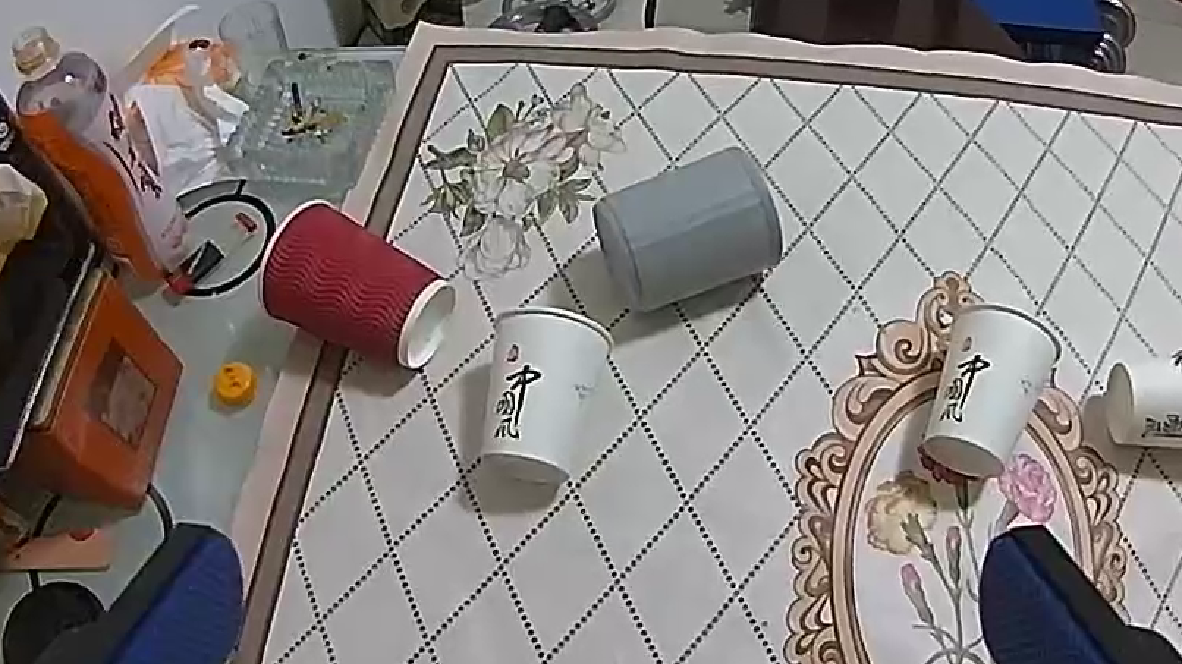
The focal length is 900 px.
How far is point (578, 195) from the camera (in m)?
0.669
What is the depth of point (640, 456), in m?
0.545
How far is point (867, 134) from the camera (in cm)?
69.2
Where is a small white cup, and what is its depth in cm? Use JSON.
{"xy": [1181, 399], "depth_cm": 47.6}
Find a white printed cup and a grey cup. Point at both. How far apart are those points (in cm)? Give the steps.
White printed cup: pixel (540, 396), depth ≈ 50.8 cm
Grey cup: pixel (687, 230), depth ≈ 55.4 cm
Offset in the image plane ≈ 12.9 cm
Depth offset = 55.4 - 50.8 = 4.6 cm
Total distance = sqrt(offset in the image plane^2 + depth offset^2) = sqrt(12.9^2 + 4.6^2) = 13.7 cm
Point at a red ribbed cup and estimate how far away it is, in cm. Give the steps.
Position in the image: (352, 286)
Opposite edges: (272, 246), (446, 334)
Size in the image = sqrt((446 - 272)^2 + (334 - 246)^2) = 195 px
Actual size ≈ 12.8 cm
Distance from the camera = focal length * actual size / size in the image = 900 * 12.8 / 195 = 59.1 cm
